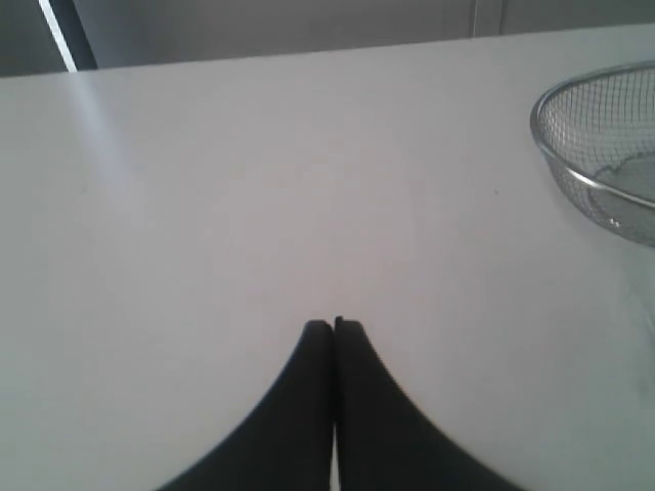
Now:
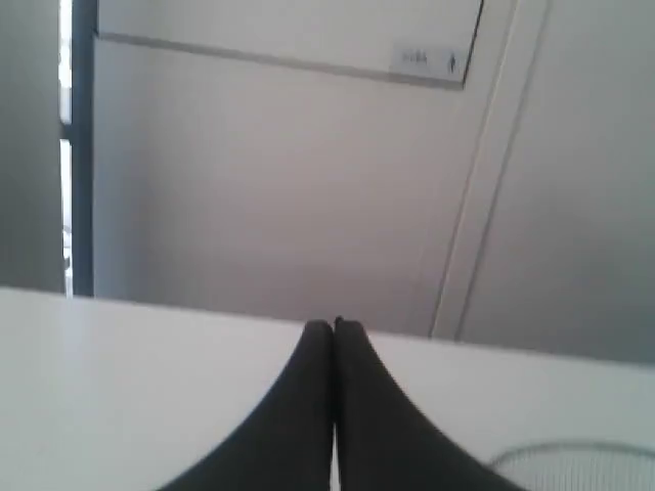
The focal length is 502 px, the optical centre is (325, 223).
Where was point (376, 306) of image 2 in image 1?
[399, 39]
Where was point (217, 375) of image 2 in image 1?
[238, 99]
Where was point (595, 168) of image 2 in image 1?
out of view
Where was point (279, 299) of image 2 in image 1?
[294, 53]
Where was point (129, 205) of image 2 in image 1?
out of view
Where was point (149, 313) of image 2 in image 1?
[155, 66]
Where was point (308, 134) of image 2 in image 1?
out of view
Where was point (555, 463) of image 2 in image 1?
[614, 93]
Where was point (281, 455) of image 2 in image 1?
on the gripper
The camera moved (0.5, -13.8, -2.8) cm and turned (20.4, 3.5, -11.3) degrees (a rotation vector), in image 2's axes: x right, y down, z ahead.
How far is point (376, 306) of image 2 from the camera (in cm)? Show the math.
Match in image 1: (399, 39)
Lens distortion: small
Corrected for the turn = (399, 39) rotated by (-20.4, -3.5, 11.3) degrees = (380, 239)
Disparity in y = 239 - 306 = -67 px
Pixels from centre = 239 - 223 = 16 px
Depth = (focal length * move down - pixels from centre * move ahead) / disparity = (502 * (-13.8) - 16 * (-2.8)) / (-67) = (-6927.6 - (-44.8)) / (-67) = -6882.8 / (-67) = 102.7 cm
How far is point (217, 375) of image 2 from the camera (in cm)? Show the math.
Match in image 1: (238, 99)
Lens distortion: small
Corrected for the turn = (238, 99) rotated by (-20.4, -3.5, 11.3) degrees = (217, 262)
Disparity in y = 262 - 375 = -113 px
Pixels from centre = 262 - 223 = 39 px
Depth = (focal length * move down - pixels from centre * move ahead) / disparity = (502 * (-13.8) - 39 * (-2.8)) / (-113) = (-6927.6 - (-109.2)) / (-113) = -6818.4 / (-113) = 60.3 cm
